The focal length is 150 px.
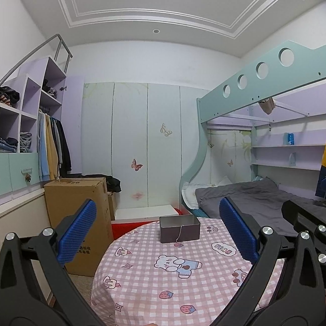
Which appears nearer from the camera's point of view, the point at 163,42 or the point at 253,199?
the point at 253,199

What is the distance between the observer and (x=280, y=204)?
1065 millimetres

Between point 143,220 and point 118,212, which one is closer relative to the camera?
point 143,220

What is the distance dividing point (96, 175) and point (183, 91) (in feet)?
4.63

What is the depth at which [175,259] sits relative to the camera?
40.6 centimetres

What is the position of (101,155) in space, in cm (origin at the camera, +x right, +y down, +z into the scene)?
(-67.4, -7.4, 160.4)

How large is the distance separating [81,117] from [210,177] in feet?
5.57

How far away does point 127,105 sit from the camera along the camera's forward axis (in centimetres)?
163.4

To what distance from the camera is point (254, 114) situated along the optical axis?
1.90 m

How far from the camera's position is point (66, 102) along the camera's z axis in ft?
4.55

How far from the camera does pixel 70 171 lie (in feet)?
4.68

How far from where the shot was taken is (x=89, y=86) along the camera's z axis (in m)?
1.51

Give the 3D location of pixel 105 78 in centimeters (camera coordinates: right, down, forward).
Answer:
(-68.2, -99.7, 156.4)

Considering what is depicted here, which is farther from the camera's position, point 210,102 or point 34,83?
point 210,102

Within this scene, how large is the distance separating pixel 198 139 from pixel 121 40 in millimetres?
1713

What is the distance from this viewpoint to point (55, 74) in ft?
3.96

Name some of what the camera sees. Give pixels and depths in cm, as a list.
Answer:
- pink checked cloth (157, 283): 29.9 cm
- tall cardboard box (100, 234): 96.3 cm
- small grey metal box (179, 229): 50.1 cm
- wardrobe wall (147, 145): 171.2 cm

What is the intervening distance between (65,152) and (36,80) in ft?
2.52
